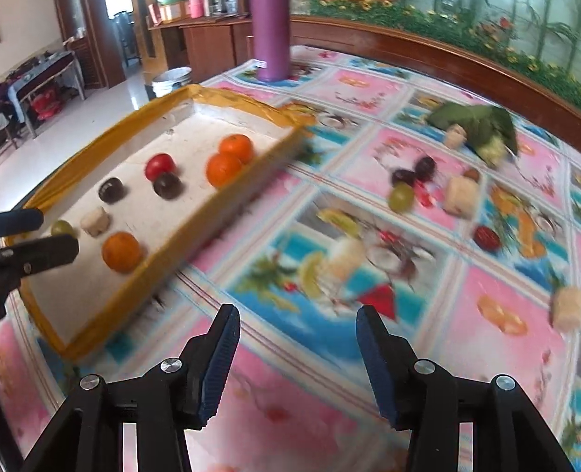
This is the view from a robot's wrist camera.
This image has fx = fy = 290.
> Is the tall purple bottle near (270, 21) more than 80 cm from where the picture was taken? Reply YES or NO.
NO
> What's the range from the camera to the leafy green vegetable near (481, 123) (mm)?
It's roughly 274 mm from the lens.
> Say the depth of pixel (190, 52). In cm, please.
Around 140.2 cm.
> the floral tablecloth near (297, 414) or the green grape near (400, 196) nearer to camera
The floral tablecloth is in front.
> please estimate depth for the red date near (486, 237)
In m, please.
About 0.201 m.
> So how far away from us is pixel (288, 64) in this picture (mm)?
Close to 423 mm.
